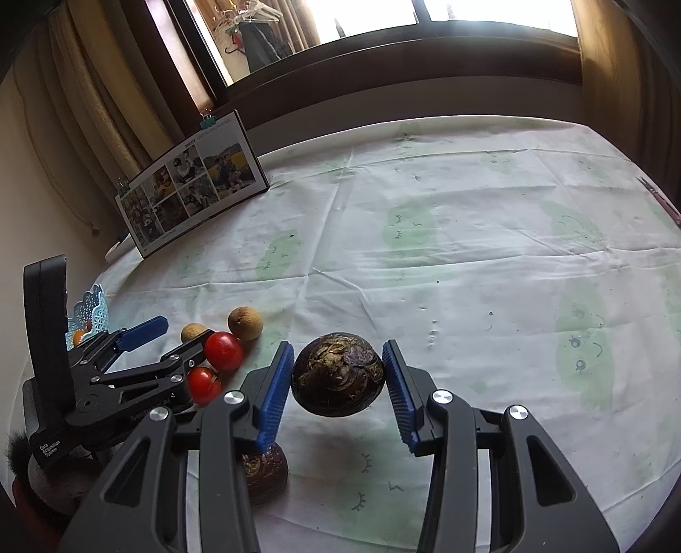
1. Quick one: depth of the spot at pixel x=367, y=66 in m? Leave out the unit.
0.491
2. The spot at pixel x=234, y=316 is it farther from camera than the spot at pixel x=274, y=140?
No.
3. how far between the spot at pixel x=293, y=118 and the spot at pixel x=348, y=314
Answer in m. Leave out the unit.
0.670
